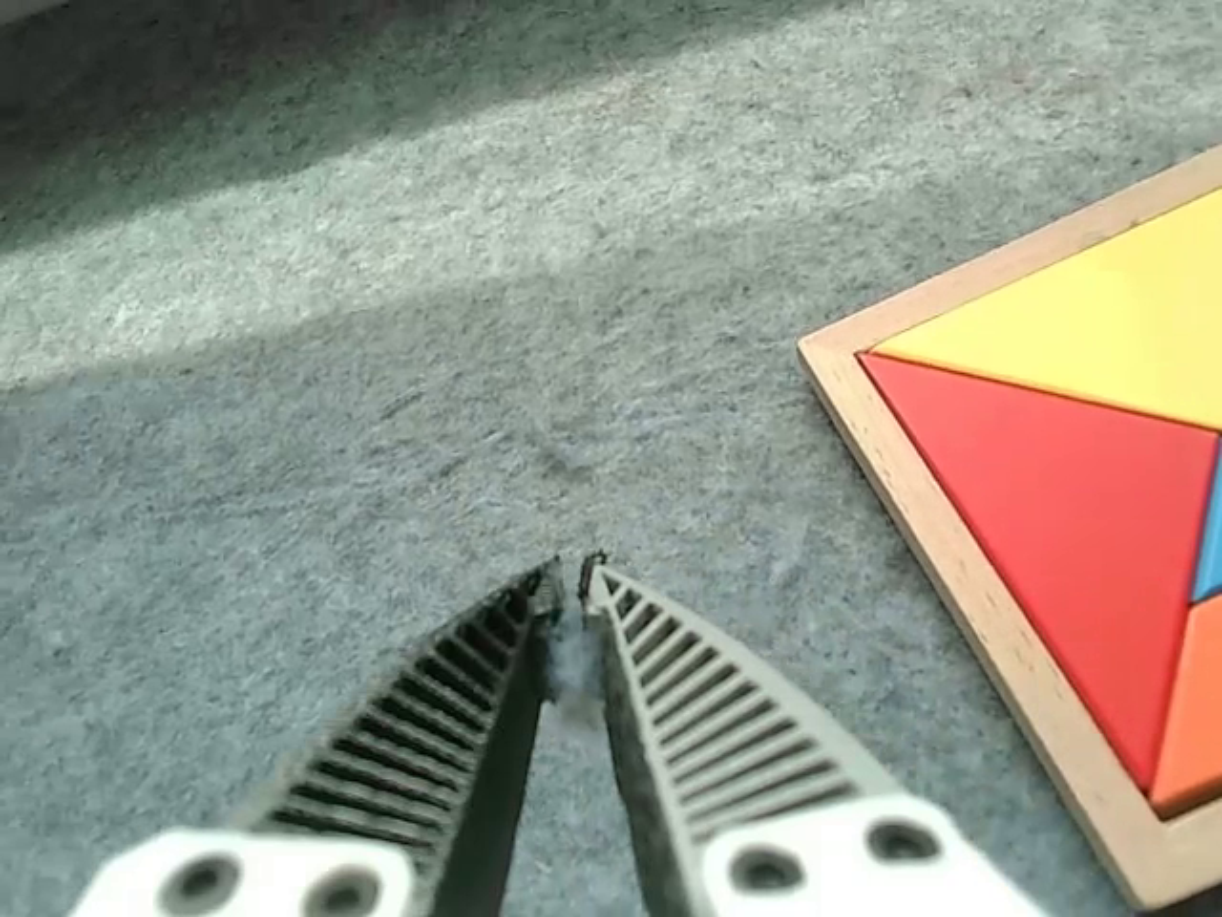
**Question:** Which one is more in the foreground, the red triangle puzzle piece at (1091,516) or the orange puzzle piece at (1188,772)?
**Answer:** The orange puzzle piece

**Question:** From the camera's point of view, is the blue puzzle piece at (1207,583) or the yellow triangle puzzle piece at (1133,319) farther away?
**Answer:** The yellow triangle puzzle piece

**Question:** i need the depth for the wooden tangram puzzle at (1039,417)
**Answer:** 0.172 m

